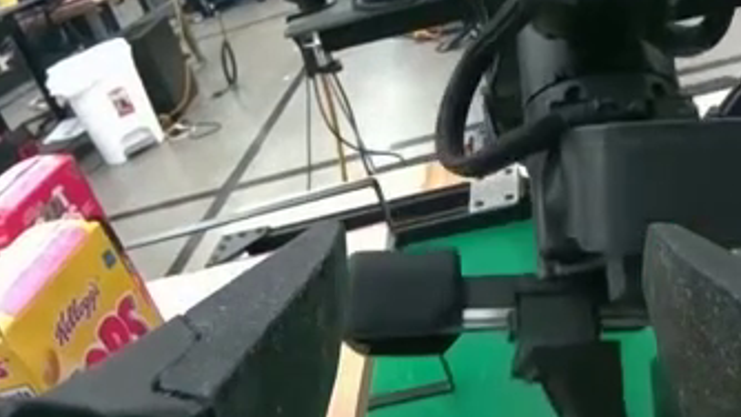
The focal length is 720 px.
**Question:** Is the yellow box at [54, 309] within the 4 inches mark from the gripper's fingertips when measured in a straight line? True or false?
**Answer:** False

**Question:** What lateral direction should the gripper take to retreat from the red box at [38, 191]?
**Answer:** Right

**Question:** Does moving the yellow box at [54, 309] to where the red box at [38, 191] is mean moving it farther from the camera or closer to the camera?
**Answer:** Farther

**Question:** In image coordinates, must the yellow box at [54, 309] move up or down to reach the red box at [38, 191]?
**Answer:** Up

